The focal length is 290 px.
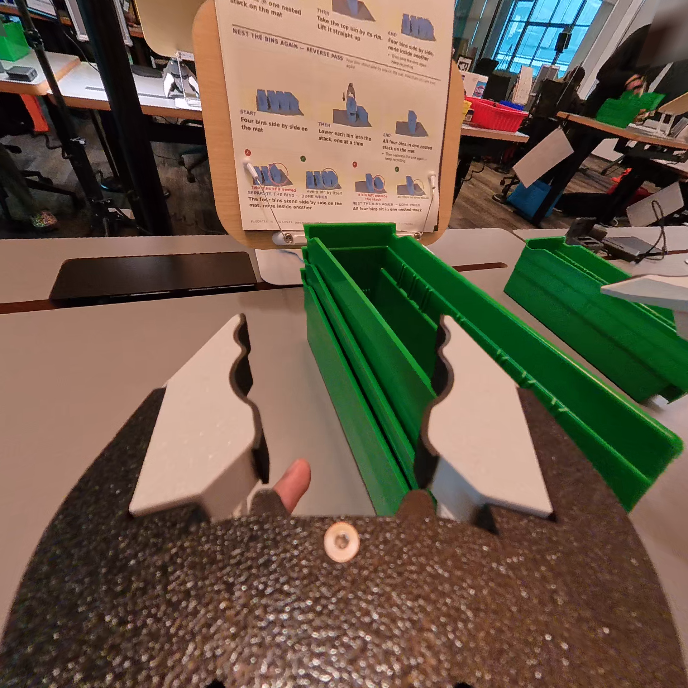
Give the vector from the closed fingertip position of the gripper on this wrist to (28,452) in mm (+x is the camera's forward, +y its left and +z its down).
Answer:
(91, 267, 106)

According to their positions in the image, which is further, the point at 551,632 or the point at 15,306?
the point at 15,306

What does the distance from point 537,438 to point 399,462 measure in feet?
0.355

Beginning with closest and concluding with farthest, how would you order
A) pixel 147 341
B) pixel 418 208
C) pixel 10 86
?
1. pixel 147 341
2. pixel 418 208
3. pixel 10 86

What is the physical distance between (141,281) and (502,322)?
45.8 centimetres

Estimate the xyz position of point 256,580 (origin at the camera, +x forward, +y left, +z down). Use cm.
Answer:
(4.5, 1.4, 3.7)

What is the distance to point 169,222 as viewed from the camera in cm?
69.5

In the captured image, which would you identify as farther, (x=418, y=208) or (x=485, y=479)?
(x=418, y=208)

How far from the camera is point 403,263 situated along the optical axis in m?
0.297

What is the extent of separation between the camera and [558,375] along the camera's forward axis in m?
0.175

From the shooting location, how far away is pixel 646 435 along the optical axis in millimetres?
141

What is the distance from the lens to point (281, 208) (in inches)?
13.79

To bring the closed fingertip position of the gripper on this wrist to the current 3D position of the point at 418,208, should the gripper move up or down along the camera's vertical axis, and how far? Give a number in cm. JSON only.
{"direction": "up", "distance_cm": 18.1}

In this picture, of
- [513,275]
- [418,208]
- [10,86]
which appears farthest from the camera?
[10,86]

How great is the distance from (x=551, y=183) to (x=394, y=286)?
383.8cm

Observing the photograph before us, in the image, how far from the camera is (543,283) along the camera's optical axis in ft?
1.587

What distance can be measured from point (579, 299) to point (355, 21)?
18.48 inches

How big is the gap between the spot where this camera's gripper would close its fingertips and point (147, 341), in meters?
0.302

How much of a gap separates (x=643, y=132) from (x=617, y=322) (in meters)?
3.470

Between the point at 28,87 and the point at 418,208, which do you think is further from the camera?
the point at 28,87

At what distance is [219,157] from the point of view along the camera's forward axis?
318 millimetres

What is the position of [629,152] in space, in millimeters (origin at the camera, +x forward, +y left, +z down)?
(2387, -2360, -1584)

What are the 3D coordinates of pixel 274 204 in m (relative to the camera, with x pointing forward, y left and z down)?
(0.347, 0.083, -0.168)

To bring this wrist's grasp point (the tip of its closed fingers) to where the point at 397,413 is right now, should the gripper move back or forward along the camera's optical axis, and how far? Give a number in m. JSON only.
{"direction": "forward", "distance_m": 0.020}

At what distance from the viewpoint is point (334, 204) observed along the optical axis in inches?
14.69

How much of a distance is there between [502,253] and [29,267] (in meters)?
0.864

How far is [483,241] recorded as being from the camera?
715mm
